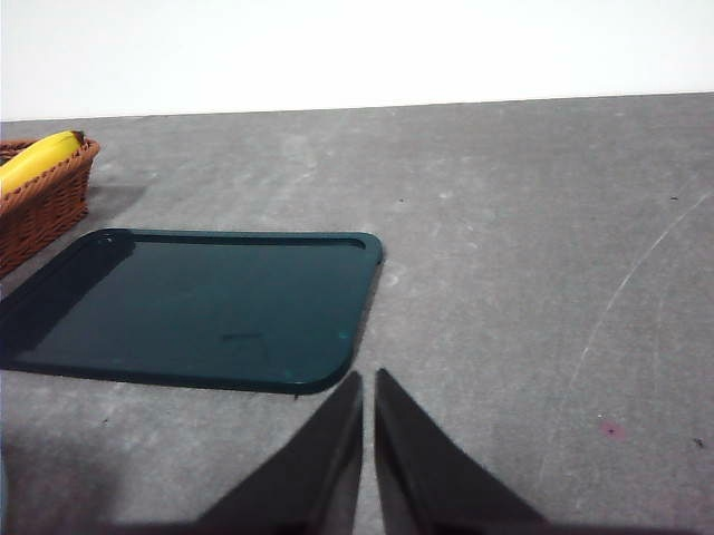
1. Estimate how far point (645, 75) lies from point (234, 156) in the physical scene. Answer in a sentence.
That's roughly 20.3 in.
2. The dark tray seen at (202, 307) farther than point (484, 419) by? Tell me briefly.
Around 3.8 in deeper.
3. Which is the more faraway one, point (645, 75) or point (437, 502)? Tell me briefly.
Point (645, 75), by depth.
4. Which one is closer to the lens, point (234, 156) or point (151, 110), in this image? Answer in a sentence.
It's point (234, 156).
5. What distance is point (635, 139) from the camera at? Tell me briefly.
20.8 in or so.
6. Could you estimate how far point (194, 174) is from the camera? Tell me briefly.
Depth: 22.2 in.
